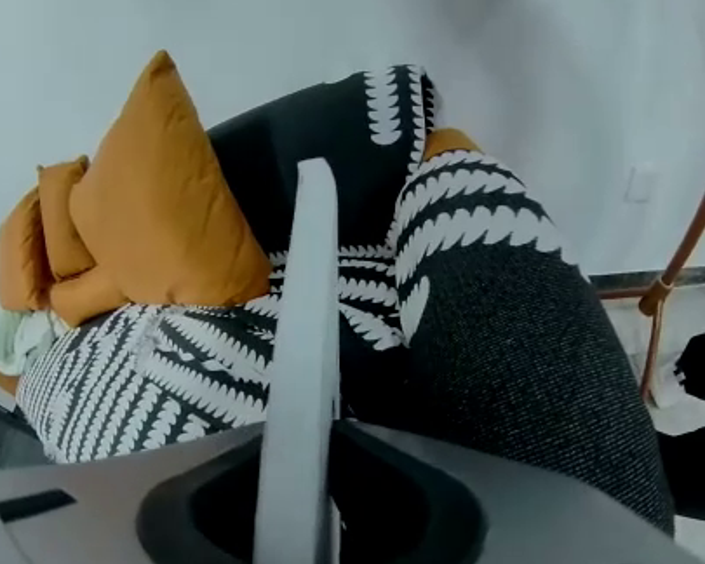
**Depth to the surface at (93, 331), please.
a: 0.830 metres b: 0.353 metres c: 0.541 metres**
c: 0.541 metres

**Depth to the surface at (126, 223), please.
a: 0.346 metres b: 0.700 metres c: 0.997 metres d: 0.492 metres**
a: 0.346 metres

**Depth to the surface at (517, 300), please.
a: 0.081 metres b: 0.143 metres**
b: 0.143 metres

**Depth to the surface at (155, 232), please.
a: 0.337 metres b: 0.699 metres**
a: 0.337 metres

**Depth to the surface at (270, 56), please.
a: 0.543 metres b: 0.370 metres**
b: 0.370 metres

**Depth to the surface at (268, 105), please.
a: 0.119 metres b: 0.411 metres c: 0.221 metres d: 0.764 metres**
b: 0.411 metres

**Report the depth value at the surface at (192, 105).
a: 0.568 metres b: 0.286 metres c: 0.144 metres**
b: 0.286 metres

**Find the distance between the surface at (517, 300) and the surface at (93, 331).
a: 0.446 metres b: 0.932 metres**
b: 0.932 metres

